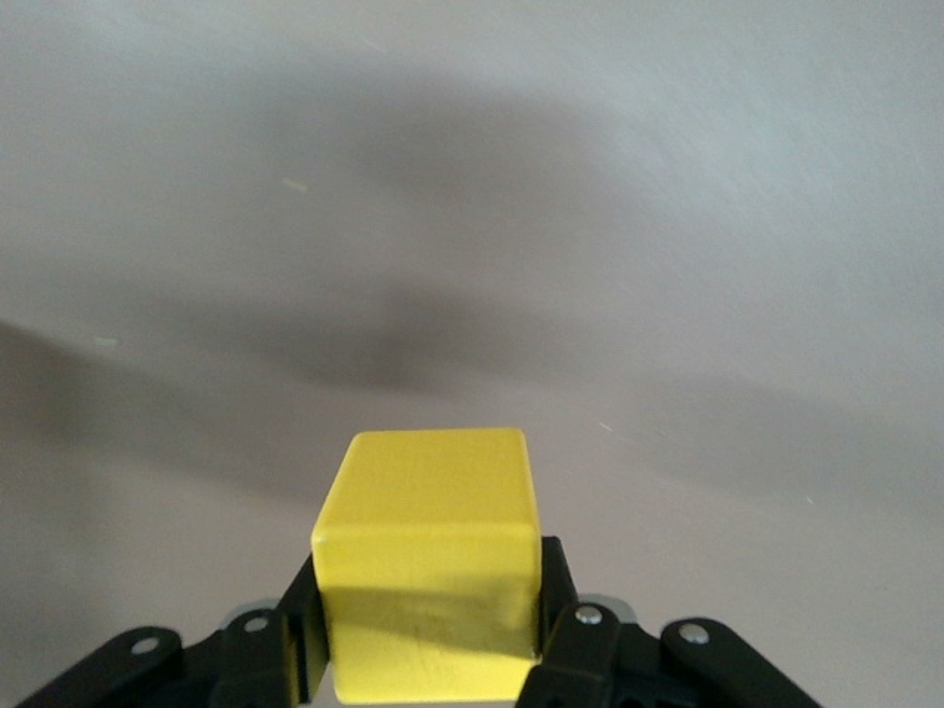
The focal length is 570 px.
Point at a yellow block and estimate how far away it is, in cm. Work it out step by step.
Position in the image: (428, 534)
Endpoints: (317, 569), (541, 563)
Apparent size = √((541 − 317)² + (569 − 563)²) = 224 px
Real size ≈ 4.9 cm
Distance = focal length × real size ÷ apparent size = 570 × 4.9 ÷ 224 = 12.5 cm
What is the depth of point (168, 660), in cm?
10.4
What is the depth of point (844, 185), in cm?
24.7
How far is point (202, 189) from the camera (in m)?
0.29
